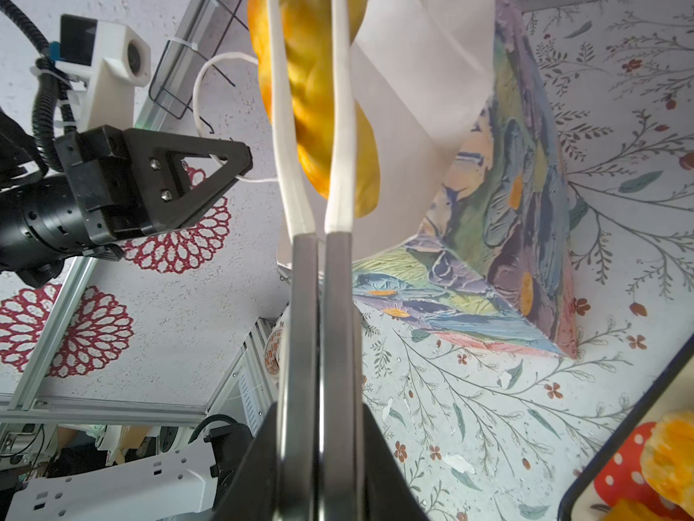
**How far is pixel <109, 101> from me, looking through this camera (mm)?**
189 millimetres.

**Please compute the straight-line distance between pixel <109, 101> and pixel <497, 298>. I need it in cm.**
28.2 centimetres.

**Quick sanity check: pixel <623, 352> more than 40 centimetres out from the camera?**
Nope.

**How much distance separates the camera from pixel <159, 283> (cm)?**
54.4 centimetres.

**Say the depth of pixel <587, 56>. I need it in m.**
0.377 metres.

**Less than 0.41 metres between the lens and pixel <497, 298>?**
Yep.

